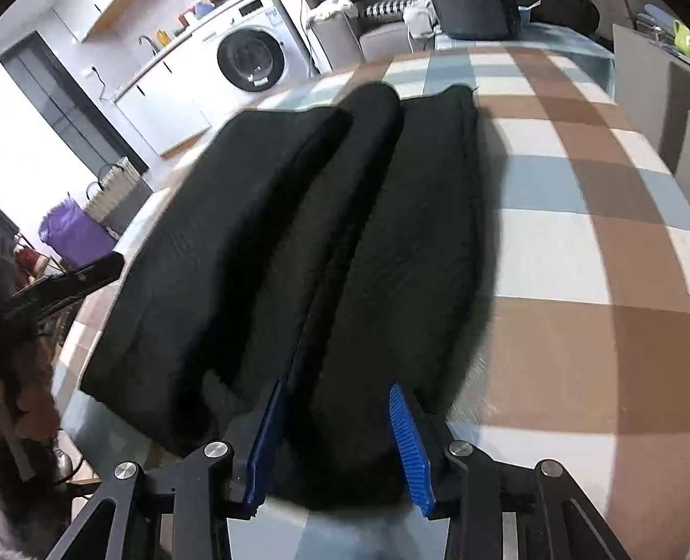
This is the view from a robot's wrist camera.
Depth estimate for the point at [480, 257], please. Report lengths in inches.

It's about 5.7 inches away.

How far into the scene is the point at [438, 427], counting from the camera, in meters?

The point at [438, 427] sits about 0.083 meters away.

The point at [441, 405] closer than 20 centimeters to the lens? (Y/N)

Y

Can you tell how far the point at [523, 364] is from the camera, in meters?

Depth: 0.115 meters.

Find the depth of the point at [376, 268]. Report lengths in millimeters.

I'd say 150 millimeters.

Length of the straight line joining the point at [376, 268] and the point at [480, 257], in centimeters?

Around 5.3 centimeters.

